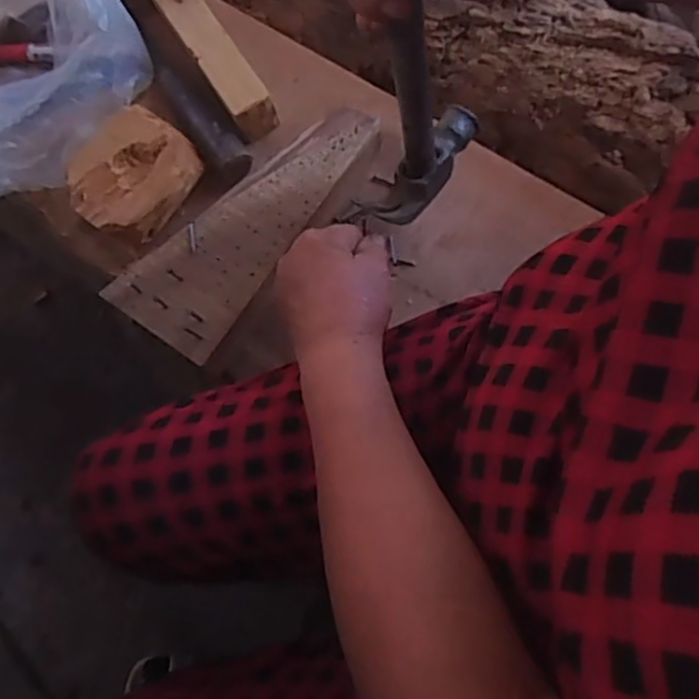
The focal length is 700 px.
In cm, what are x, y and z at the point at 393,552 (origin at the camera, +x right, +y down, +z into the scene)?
(1.7, 7.9, 28.4)

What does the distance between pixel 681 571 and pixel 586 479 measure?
0.054 meters

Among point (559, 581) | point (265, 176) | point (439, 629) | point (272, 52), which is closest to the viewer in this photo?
point (559, 581)

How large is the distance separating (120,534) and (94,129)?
1.140 ft

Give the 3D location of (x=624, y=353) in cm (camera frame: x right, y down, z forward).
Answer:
(8.6, 0.1, 22.4)

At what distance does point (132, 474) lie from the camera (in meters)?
0.412

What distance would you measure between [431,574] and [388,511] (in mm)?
33

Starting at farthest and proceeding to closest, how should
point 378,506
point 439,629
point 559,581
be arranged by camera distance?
1. point 378,506
2. point 439,629
3. point 559,581

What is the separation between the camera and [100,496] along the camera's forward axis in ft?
1.373

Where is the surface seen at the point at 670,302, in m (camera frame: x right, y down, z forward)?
(0.099, -0.015, 0.220)

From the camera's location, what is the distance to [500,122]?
592mm

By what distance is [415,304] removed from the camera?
55.2cm

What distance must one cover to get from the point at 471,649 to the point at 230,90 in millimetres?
470

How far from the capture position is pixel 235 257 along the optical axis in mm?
534

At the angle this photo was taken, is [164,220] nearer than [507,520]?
No

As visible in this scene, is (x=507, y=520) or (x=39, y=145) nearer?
(x=507, y=520)

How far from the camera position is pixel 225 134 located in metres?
0.572

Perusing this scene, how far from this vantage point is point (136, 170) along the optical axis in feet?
1.865

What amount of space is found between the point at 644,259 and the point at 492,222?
0.340 m

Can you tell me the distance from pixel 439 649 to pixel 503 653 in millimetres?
30

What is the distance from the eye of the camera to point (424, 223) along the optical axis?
1.853 feet

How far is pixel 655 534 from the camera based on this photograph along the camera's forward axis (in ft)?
0.563

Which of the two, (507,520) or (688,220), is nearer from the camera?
(688,220)
